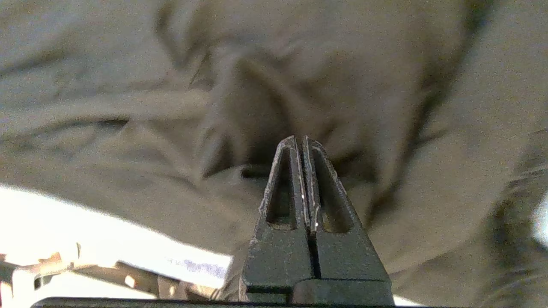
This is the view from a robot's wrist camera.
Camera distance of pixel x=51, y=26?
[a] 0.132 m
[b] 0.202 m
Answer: b
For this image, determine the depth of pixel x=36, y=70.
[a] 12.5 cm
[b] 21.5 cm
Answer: b
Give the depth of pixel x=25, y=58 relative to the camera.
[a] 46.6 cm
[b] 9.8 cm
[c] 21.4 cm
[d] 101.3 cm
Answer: c
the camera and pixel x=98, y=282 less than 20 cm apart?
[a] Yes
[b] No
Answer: b
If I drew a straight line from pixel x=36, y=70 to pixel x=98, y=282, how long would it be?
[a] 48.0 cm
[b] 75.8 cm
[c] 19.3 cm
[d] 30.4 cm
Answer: d
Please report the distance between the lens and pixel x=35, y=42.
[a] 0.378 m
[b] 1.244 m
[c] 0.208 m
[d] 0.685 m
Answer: c
